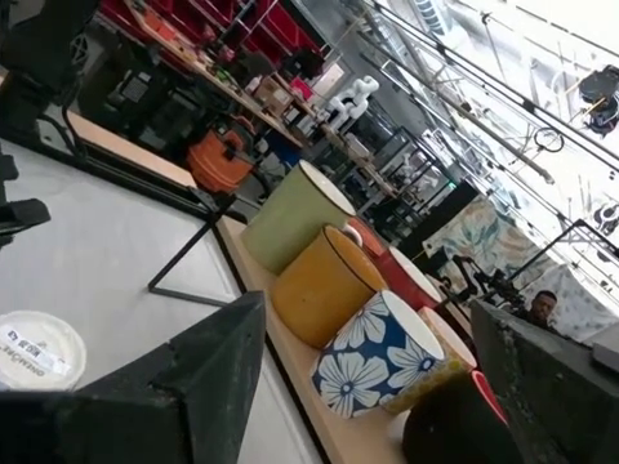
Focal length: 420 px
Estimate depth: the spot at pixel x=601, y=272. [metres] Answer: Roughly 3.219 m
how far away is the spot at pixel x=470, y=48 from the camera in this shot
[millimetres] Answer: Roughly 4907 mm
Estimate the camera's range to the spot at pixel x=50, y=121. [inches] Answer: Roughly 23.5 in
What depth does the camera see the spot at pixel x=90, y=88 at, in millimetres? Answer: Roughly 2751 mm
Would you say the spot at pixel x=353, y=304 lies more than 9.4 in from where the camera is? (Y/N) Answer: Y
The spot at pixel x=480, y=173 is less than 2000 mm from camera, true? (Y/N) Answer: N
